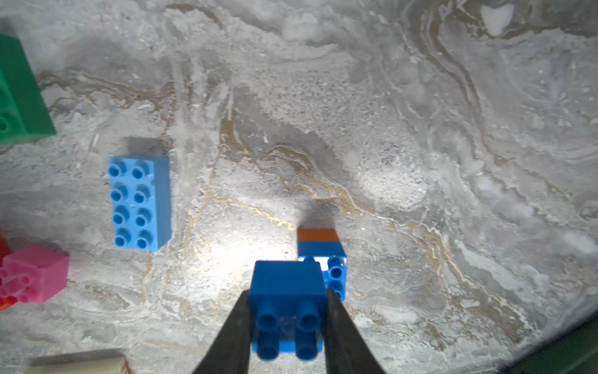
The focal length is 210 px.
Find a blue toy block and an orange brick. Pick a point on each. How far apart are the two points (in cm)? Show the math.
Blue toy block: pixel (140, 177), depth ~ 14.4 cm
Orange brick: pixel (306, 234), depth ~ 16.2 cm
Difference across the image ~ 12.3 cm
Depth difference = 16.2 - 14.4 = 1.8 cm
Total distance = sqrt(difference across the image**2 + depth difference**2) = sqrt(12.3**2 + 1.8**2) = 12.4 cm
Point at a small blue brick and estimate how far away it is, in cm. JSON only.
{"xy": [325, 252], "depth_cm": 13.7}
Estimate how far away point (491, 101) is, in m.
0.151
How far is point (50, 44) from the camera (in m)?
0.147
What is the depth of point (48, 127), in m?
0.154
